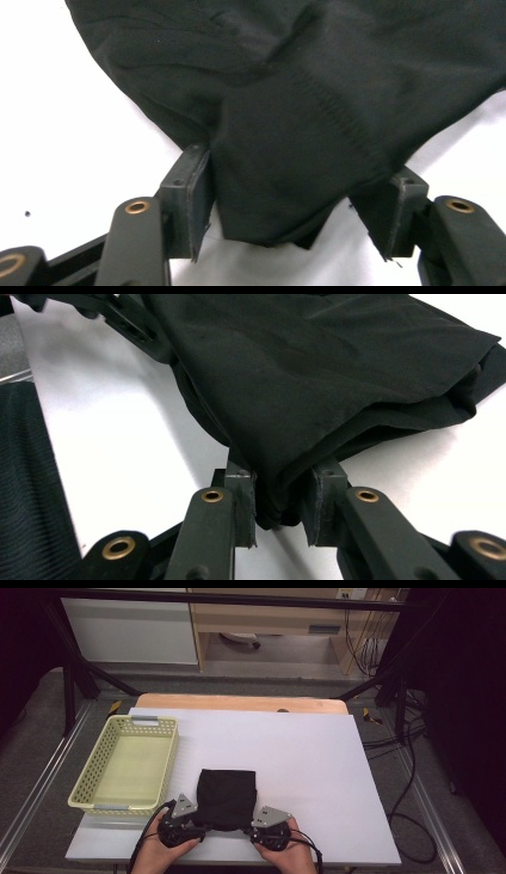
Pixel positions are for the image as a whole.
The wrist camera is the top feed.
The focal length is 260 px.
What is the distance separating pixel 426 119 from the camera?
89 millimetres

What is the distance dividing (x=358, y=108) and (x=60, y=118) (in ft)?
0.438

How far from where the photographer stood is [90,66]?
0.139 metres

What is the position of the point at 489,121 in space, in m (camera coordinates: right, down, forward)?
(0.128, -0.012, 0.140)

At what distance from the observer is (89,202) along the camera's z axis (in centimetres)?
10.7

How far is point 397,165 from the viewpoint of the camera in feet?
0.255

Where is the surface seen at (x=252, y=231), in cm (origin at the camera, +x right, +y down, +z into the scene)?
(0.0, 2.9, 8.6)

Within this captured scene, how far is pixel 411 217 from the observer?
6.8cm

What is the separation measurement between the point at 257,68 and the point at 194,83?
24 millimetres

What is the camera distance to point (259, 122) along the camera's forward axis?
3.50 inches

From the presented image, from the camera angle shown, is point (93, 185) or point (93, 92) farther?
point (93, 92)

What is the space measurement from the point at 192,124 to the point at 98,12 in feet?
0.251

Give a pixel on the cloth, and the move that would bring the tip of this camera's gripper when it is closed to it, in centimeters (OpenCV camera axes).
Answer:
[286, 89], offset (0.2, -2.6, -2.4)

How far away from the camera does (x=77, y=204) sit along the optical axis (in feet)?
0.348

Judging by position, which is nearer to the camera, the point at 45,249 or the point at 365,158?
the point at 365,158

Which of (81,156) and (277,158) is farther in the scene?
(81,156)

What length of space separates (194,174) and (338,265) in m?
0.070

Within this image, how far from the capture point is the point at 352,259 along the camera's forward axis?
104 millimetres
